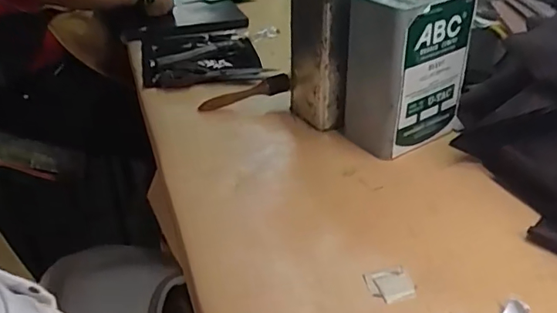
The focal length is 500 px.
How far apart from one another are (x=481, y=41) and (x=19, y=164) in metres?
1.07

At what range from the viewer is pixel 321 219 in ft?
2.11

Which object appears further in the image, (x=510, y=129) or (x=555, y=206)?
(x=510, y=129)

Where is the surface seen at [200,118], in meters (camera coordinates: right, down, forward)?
(-0.134, -0.065, 0.857)

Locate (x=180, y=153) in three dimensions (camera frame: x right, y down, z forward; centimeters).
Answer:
(-15.3, -0.5, 78.8)

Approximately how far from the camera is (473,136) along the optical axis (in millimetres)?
694

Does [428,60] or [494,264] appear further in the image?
[428,60]

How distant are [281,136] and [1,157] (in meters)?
0.79

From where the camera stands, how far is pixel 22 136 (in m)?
1.19

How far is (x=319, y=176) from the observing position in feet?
2.33

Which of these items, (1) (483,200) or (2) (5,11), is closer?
(1) (483,200)

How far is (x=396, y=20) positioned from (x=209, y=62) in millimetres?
465

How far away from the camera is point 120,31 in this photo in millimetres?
1116

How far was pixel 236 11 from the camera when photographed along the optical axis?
1.29 meters

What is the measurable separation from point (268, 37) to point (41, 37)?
1.599 feet

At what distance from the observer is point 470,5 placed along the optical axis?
691 millimetres

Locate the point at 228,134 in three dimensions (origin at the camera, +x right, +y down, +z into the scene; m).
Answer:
(-0.080, -0.035, 0.808)

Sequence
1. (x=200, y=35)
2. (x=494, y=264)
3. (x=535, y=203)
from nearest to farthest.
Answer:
(x=494, y=264), (x=535, y=203), (x=200, y=35)

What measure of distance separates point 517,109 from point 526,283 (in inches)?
9.64

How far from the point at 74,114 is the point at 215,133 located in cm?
48.6

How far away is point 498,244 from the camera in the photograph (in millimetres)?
604

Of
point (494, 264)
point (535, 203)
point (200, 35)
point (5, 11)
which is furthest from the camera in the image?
point (200, 35)

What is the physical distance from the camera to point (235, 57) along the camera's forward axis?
39.82 inches
